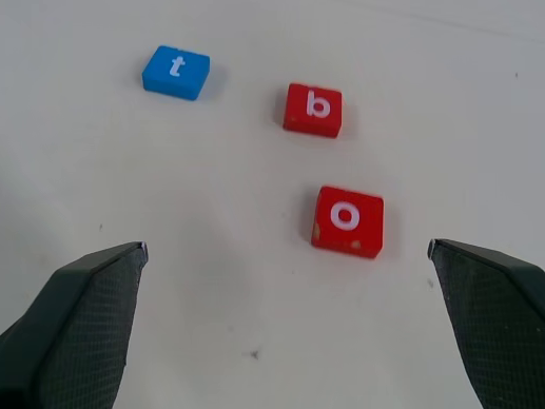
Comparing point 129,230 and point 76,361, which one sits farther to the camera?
point 129,230

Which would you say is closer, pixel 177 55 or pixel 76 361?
pixel 76 361

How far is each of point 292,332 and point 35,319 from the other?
0.425ft

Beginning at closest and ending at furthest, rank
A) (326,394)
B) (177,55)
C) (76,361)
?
(76,361) < (326,394) < (177,55)

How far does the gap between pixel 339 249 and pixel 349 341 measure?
4.4cm

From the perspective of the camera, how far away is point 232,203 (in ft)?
0.702

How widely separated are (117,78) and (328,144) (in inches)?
5.41

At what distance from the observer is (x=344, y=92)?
0.909 ft

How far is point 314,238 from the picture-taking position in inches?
7.82

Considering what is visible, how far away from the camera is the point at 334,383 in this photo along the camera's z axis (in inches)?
6.56

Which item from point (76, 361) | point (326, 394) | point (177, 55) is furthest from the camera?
point (177, 55)

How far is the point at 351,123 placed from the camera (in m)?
0.260

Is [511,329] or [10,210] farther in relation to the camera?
[10,210]

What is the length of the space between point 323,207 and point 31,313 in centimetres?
15.5

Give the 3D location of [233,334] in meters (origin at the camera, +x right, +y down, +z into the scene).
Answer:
(-0.017, 0.055, 0.174)

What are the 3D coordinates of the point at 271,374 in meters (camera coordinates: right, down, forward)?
(0.000, 0.070, 0.167)

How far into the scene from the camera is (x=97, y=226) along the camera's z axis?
0.198 m

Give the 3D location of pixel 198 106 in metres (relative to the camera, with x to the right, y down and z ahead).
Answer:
(-0.045, -0.059, 0.255)

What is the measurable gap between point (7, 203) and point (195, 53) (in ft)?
0.497

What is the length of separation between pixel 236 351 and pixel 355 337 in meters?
0.052

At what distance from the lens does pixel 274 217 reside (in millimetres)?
212

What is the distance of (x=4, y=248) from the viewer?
0.187 meters

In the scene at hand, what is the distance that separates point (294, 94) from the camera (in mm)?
252
